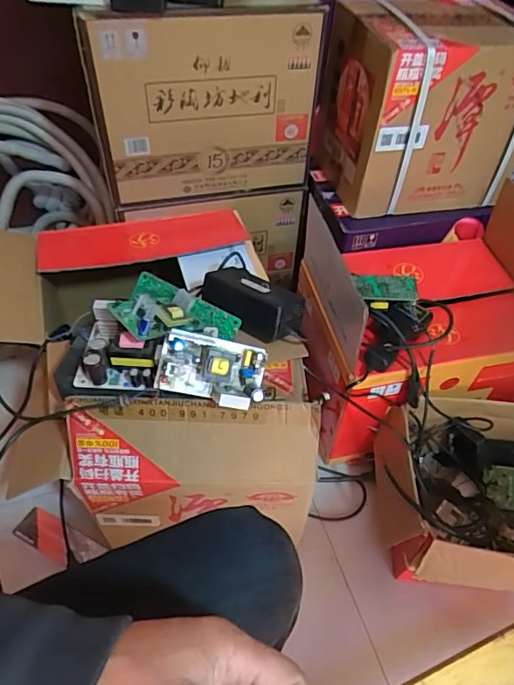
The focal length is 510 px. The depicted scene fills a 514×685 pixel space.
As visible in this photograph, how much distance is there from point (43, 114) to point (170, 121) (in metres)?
0.47

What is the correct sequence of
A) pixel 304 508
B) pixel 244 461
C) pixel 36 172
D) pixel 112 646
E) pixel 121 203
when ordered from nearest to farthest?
1. pixel 112 646
2. pixel 244 461
3. pixel 304 508
4. pixel 121 203
5. pixel 36 172

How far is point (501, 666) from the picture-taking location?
28.2 centimetres

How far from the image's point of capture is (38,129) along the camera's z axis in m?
1.16

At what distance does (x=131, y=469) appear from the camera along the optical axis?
24.86 inches

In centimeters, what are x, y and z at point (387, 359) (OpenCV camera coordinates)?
(19.8, 2.6, 75.9)

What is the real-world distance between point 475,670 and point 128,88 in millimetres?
860

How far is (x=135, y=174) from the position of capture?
0.92 metres

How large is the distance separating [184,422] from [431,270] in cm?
62.6

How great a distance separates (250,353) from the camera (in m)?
0.60

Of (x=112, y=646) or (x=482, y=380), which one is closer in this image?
(x=112, y=646)

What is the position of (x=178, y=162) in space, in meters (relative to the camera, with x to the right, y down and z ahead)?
(-0.140, -0.322, 0.930)

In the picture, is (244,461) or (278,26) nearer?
(244,461)

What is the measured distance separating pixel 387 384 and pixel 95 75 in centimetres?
64.6

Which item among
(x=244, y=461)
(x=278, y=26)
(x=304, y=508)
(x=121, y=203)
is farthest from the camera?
(x=121, y=203)

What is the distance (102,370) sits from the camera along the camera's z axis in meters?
0.62

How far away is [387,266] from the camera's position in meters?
0.98

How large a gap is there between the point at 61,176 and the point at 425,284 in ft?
2.76

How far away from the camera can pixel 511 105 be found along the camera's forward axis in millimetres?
834

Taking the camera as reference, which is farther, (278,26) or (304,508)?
(278,26)

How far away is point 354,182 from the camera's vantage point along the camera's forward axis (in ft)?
3.02

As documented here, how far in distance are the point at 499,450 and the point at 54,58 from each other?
1050mm

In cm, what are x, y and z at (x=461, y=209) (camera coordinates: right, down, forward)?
(39.0, -25.4, 96.6)
